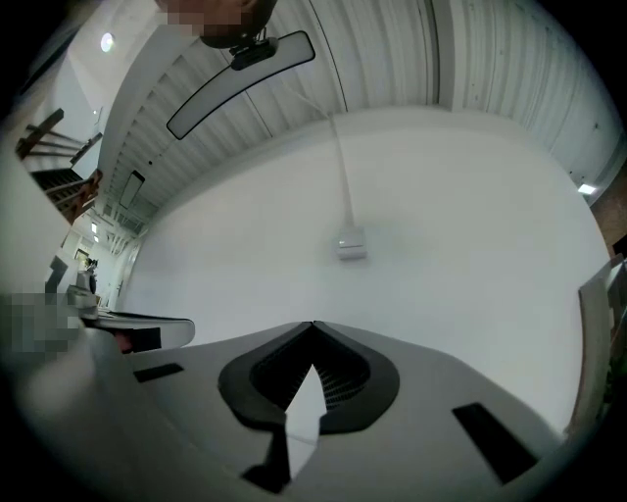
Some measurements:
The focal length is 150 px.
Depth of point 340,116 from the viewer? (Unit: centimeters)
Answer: roughly 93.5cm
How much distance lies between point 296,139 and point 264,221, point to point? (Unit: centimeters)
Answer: roughly 74.8cm
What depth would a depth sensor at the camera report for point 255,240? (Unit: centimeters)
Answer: roughly 61.3cm
